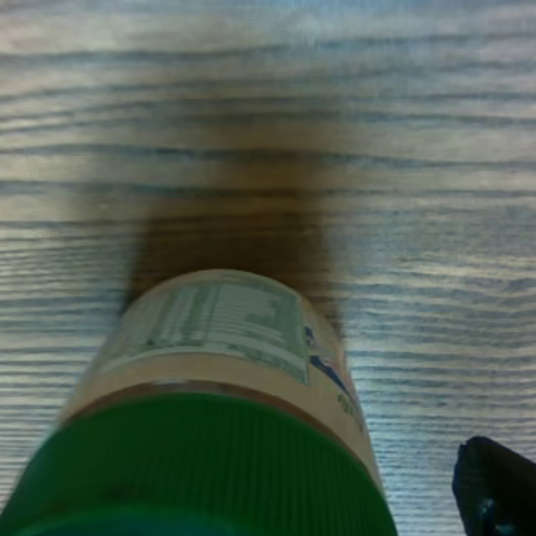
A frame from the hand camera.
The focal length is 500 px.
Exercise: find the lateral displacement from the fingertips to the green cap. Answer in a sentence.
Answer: The left-right offset of the green cap with respect to the end effector is 0.2 inches to the left.
